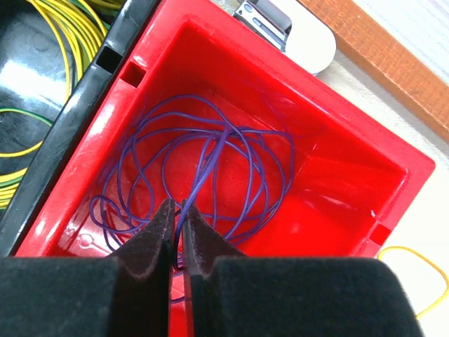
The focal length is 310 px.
### Relative to my gripper, is the black bin @ [66, 133] on the left or the right? Reply in plain English.
The black bin @ [66, 133] is positioned to the gripper's left.

### Fingertips: closer than 3.4cm to the red bin @ [327, 175]? (yes/no)
No

